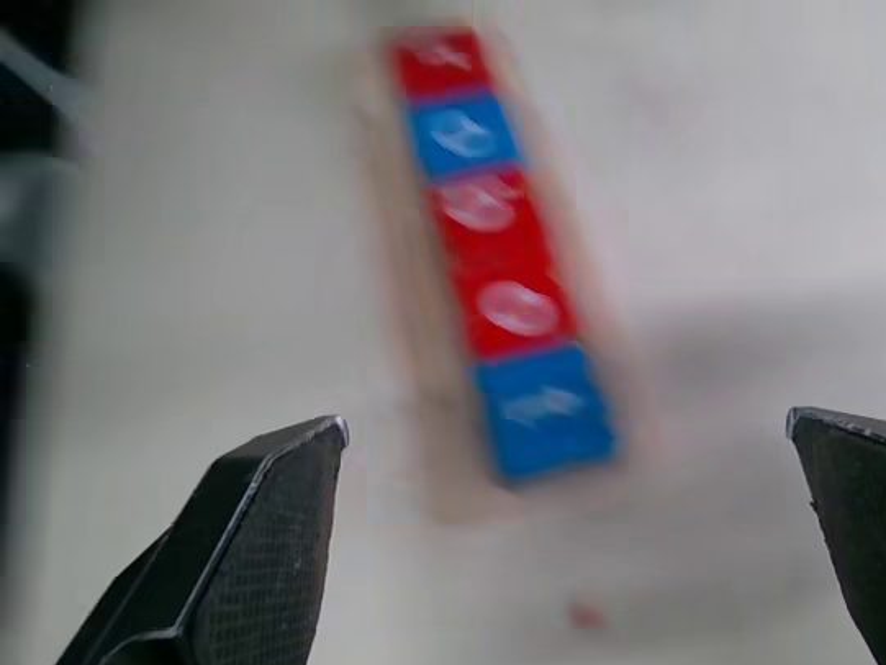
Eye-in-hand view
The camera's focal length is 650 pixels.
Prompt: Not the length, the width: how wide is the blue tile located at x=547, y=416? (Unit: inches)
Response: 1.1 in

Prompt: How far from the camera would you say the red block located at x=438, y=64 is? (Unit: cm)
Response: 19.9 cm

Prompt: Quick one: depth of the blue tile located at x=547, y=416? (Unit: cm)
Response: 15.5 cm

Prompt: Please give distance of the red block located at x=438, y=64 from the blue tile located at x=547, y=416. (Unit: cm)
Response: 12.0 cm

